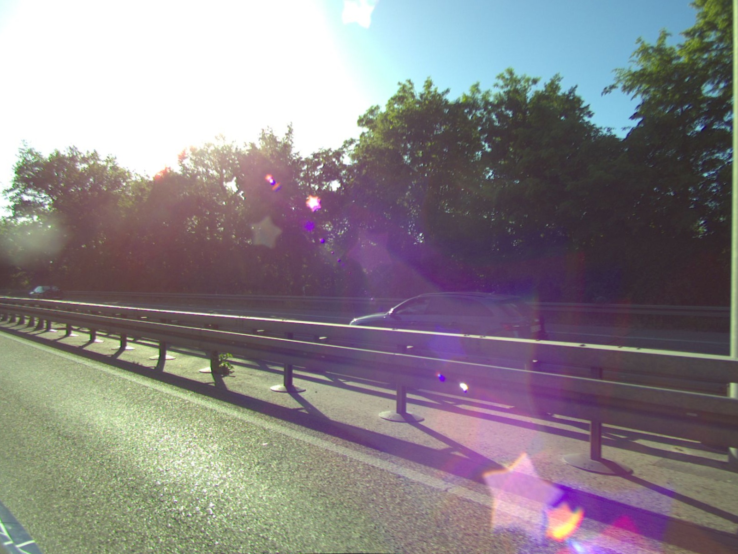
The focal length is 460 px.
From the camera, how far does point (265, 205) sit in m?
30.9

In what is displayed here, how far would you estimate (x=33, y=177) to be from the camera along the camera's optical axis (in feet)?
185

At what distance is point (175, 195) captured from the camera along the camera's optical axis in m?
42.5

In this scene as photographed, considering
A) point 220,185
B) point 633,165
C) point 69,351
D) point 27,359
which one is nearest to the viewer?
point 27,359

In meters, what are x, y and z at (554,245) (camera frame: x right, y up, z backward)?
(8.01, 1.30, -20.17)

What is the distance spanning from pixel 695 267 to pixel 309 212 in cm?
2347

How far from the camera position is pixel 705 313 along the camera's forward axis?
1460 cm

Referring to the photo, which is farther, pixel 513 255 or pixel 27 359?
pixel 513 255

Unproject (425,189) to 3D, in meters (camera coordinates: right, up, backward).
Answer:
(3.06, 4.69, -25.35)

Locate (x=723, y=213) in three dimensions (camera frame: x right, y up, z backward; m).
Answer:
(12.40, 2.14, -16.61)

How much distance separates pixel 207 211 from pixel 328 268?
1642 cm

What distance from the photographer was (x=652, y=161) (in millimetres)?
18356

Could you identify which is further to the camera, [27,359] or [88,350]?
[88,350]

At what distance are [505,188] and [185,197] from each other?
28346mm

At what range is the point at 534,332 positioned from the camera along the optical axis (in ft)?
26.8

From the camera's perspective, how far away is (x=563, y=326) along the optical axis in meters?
7.91

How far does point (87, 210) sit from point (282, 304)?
137 ft

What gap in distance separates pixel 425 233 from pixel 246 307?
13101 mm

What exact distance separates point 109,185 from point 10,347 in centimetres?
5890

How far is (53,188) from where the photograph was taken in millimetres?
54547

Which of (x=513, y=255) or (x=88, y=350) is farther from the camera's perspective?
(x=513, y=255)

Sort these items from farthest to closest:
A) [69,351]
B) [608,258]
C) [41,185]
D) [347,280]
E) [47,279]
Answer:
[47,279]
[41,185]
[347,280]
[608,258]
[69,351]

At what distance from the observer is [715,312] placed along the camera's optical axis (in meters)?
14.5
